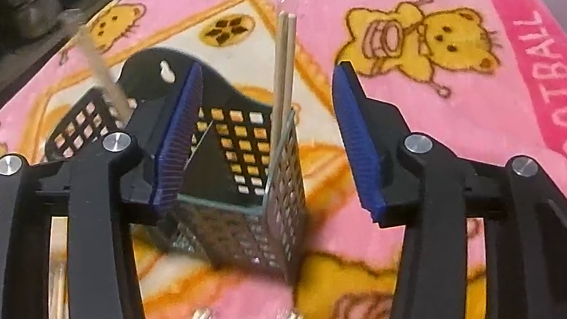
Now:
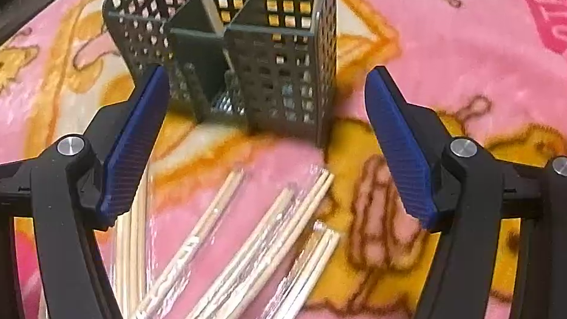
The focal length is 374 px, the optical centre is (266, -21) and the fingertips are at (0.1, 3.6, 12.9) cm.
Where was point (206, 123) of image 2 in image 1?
[170, 254]
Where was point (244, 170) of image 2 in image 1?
[210, 308]
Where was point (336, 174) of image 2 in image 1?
[305, 314]
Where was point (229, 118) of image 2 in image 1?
[192, 254]
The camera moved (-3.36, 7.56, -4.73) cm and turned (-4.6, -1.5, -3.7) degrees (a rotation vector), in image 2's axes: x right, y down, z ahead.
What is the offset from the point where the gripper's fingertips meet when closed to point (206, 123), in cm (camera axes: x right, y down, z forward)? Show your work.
Same point in image 1: (170, 254)
Lens distortion: too large to triangulate
Estimated depth ≈ 30.5 cm
Right of the camera ≈ -5.3 cm
Down from the camera ≈ 12.6 cm
From the fingertips = (right, down, depth) − fingertips = (-5.3, 12.6, 30.5) − (0.1, 3.6, 12.9) = (-5.4, 9.0, 17.6) cm
Between the fingers? no
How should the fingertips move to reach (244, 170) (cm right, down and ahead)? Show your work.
Same point in image 1: (210, 308)
Lens distortion: too large to triangulate
Estimated depth ≈ 25.7 cm
Right of the camera ≈ -1.7 cm
Down from the camera ≈ 14.5 cm
From the fingertips = (right, down, depth) − fingertips = (-1.7, 14.5, 25.7) − (0.1, 3.6, 12.9) = (-1.8, 10.9, 12.8) cm
Between the fingers? no
